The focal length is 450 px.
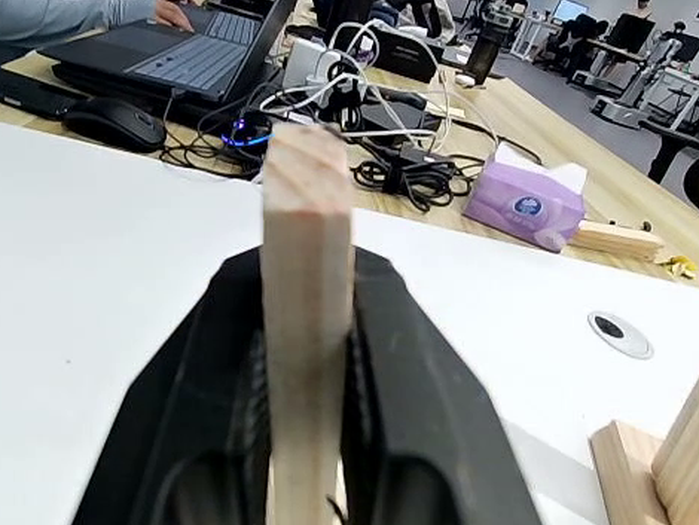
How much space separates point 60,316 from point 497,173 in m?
0.509

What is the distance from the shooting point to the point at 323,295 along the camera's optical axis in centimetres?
6.4

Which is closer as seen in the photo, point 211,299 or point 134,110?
point 211,299

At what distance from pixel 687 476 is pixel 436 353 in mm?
282

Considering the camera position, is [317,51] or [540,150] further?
[540,150]

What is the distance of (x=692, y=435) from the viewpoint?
10.30 inches

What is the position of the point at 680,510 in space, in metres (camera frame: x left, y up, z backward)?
(-0.182, -0.137, -0.269)

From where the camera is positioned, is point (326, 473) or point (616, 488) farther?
point (616, 488)

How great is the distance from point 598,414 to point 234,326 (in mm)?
385

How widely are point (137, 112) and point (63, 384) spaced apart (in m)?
0.384

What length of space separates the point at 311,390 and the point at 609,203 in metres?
0.899

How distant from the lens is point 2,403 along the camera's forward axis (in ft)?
0.750

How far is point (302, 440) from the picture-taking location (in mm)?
77

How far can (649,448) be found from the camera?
0.316 metres

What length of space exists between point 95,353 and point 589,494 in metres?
0.325

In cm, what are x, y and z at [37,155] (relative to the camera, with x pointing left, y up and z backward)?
(30.9, 10.6, -42.0)

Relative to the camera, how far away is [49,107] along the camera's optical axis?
0.502 m

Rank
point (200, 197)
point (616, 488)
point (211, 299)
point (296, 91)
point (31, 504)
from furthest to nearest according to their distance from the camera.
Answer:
point (296, 91) > point (200, 197) > point (616, 488) > point (31, 504) > point (211, 299)

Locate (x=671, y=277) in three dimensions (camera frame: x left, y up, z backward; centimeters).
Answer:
(-43.0, -1.9, -64.8)

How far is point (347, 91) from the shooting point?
646 millimetres

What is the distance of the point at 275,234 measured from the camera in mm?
60

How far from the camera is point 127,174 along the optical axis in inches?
17.43

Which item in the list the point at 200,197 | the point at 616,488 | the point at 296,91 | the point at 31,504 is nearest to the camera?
the point at 31,504
